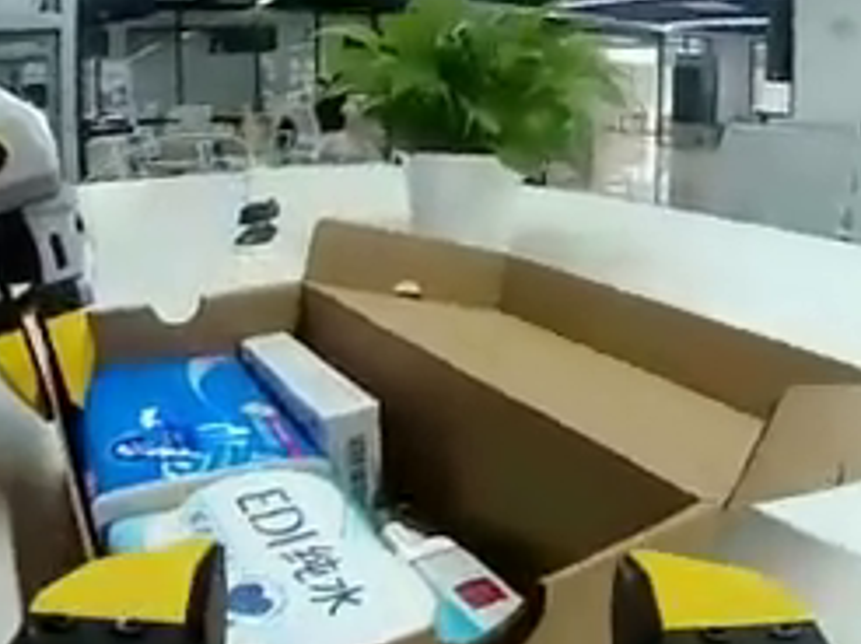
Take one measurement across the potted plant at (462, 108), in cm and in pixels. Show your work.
Real span: about 26.6 cm
Endpoints: (394, 148), (585, 38)
Apparent span = sqrt((585 - 394)^2 + (148 - 38)^2) = 220 px
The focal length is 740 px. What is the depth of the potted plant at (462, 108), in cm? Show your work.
Distance = focal length * real span / apparent span = 740 * 26.6 / 220 = 89.5 cm
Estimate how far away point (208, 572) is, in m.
0.100
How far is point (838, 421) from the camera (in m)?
0.204
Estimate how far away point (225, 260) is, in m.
0.897
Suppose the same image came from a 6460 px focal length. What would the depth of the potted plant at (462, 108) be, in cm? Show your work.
Distance = focal length * real span / apparent span = 6460 * 26.6 / 220 = 781.1 cm
